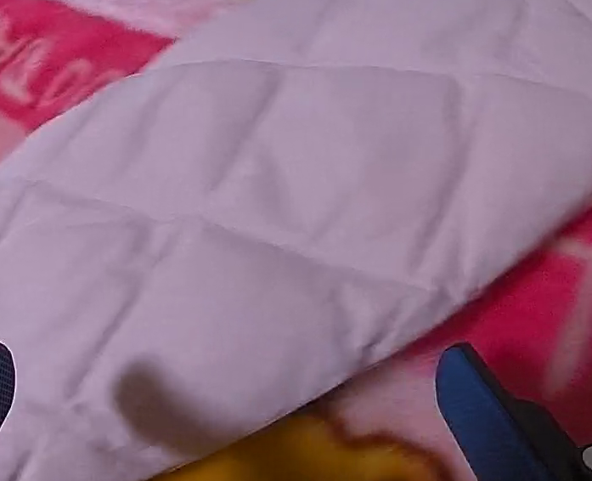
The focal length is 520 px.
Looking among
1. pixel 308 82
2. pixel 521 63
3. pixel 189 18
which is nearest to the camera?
pixel 521 63

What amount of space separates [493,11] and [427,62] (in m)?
0.038

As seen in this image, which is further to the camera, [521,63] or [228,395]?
[521,63]

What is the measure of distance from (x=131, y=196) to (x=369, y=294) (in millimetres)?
88

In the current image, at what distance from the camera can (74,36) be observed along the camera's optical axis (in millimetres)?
299

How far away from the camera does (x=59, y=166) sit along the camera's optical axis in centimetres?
19.3

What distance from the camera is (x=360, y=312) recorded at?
134mm

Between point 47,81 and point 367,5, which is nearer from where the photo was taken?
point 367,5

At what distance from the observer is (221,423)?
13.0 cm

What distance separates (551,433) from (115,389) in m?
0.108

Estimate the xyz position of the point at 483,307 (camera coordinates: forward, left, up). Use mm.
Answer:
(152, -58, -21)

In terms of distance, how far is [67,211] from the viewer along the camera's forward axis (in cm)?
17.4

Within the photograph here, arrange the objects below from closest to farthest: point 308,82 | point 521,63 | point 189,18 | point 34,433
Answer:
1. point 34,433
2. point 521,63
3. point 308,82
4. point 189,18

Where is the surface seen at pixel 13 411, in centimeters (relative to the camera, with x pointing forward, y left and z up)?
(13.2, 8.2, -5.3)

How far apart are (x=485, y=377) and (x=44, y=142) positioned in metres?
0.198

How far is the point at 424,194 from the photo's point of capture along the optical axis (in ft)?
0.464

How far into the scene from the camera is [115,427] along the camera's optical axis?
12.9cm

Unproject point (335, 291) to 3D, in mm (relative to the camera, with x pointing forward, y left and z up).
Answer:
(137, -10, -13)

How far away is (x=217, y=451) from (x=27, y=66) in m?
0.290

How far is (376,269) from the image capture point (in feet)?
0.450

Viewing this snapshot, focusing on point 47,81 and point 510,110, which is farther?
point 47,81

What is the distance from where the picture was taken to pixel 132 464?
12.8 cm

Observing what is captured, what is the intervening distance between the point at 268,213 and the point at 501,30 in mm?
105
